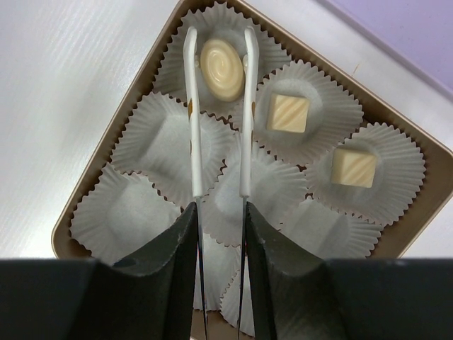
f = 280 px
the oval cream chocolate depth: 174 mm.
